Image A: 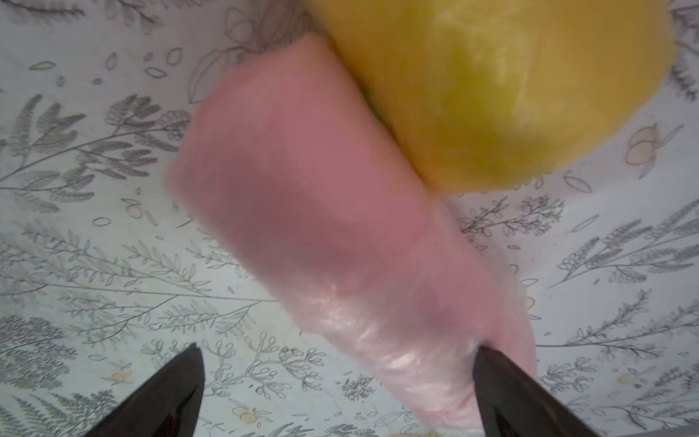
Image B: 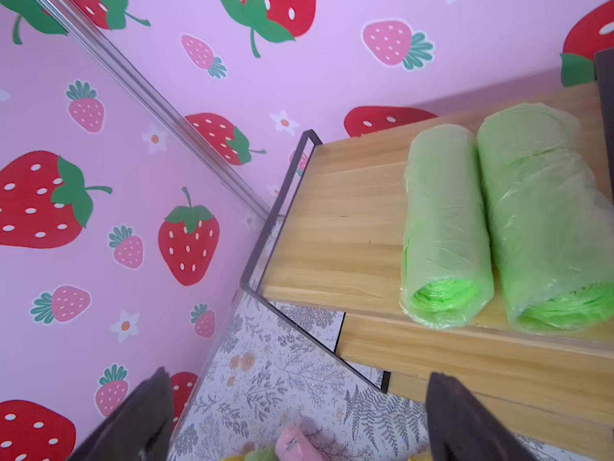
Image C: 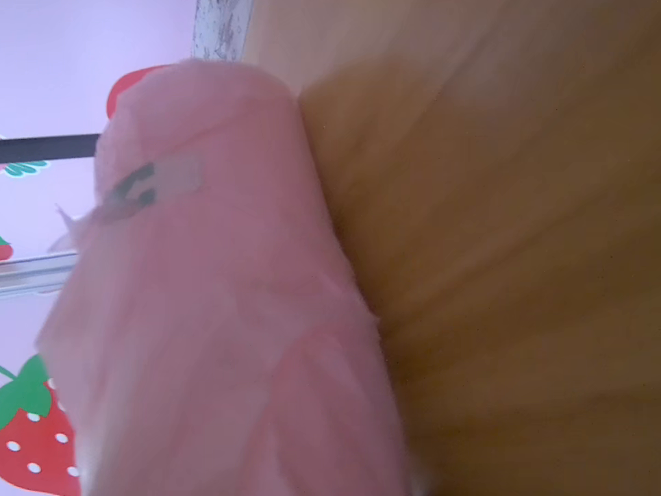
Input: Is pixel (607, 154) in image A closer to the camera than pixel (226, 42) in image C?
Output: yes
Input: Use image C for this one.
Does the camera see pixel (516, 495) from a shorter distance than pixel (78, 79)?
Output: yes
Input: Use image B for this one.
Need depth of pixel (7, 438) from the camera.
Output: approx. 610 mm
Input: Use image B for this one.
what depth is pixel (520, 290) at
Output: approx. 184 mm
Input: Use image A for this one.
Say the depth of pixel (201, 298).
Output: approx. 146 mm
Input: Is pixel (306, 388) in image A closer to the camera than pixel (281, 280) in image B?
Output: yes
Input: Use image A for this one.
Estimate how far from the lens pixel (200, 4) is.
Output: approx. 86 mm
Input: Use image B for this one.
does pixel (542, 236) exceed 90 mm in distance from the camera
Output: yes
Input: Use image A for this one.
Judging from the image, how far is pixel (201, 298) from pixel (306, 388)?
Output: approx. 90 mm
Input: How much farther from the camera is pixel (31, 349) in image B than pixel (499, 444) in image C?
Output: 551 mm
